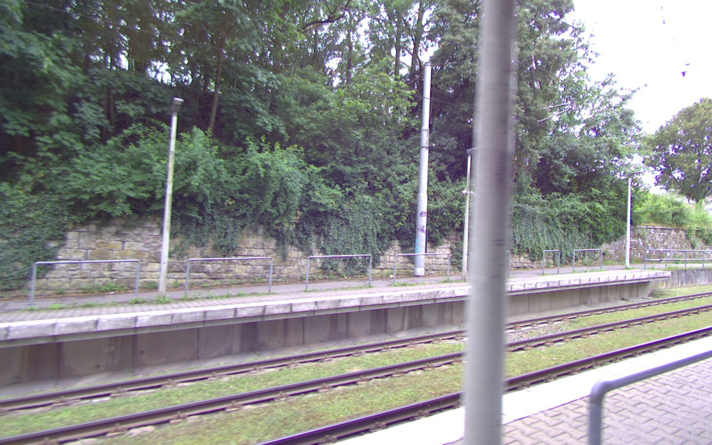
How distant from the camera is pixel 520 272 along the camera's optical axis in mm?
15518

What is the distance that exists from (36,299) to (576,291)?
1701 centimetres

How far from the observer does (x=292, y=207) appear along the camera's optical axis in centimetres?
1210

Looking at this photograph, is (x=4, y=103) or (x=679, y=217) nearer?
(x=4, y=103)

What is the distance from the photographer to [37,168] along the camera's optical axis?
10.2 m

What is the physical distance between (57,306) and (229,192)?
16.9 ft

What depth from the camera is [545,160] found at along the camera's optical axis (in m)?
22.6

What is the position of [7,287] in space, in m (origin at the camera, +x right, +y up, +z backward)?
(-7.94, -1.42, -9.27)

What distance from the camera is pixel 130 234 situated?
10733 mm

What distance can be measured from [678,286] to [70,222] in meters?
23.7

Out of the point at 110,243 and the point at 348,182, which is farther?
the point at 348,182

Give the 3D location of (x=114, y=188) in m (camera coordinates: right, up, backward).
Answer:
(-6.00, 0.82, -10.17)

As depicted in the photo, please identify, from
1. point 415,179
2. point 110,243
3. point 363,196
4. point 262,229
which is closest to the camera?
point 110,243

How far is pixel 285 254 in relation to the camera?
12.8 m

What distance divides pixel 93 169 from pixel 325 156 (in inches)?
267

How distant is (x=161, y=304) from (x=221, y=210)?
3.87 meters

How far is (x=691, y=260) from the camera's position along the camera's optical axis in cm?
2399

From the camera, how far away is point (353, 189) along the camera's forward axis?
14784 millimetres

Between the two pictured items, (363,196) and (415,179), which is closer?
(363,196)

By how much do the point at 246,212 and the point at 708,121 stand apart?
43.7 meters

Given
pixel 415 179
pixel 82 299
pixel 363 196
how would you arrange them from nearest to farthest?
pixel 82 299 → pixel 363 196 → pixel 415 179

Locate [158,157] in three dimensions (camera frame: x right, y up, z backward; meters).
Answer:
(-5.42, 1.71, -11.26)

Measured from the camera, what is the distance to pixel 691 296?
16126 millimetres
